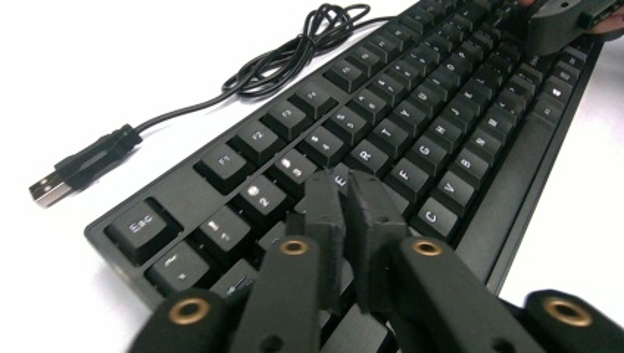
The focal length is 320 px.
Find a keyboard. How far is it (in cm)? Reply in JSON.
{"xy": [434, 111], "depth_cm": 17.0}
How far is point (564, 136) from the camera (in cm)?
18.1
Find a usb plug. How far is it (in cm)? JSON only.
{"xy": [86, 165], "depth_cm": 13.2}
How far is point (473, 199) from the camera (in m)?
0.144
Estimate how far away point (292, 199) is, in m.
0.127
